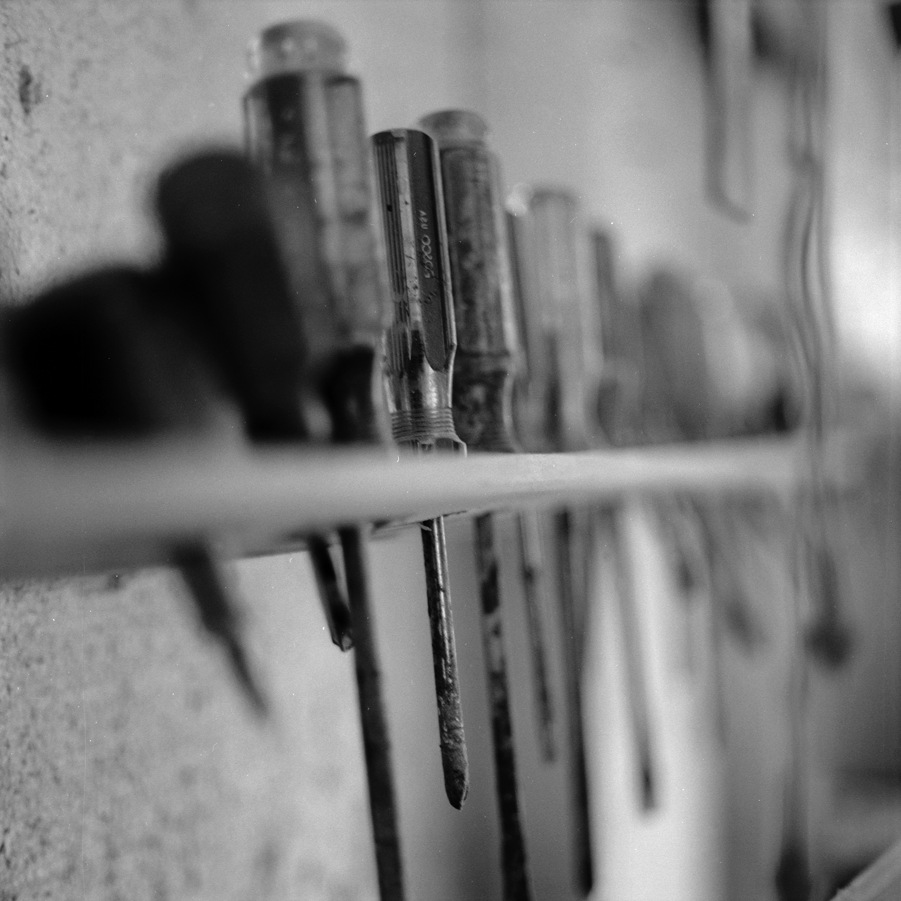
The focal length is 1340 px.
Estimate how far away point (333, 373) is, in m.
0.349
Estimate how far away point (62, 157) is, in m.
0.359
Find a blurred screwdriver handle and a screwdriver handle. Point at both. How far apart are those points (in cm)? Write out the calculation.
Blurred screwdriver handle: at (477, 280), depth ≈ 38.8 cm
Screwdriver handle: at (323, 216), depth ≈ 35.3 cm
Gap across the image ≈ 4.3 cm
Depth gap = 38.8 − 35.3 = 3.5 cm
Distance = √(gap across the image² + depth gap²) = √(4.3² + 3.5²) = 5.5 cm
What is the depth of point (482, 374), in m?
0.387
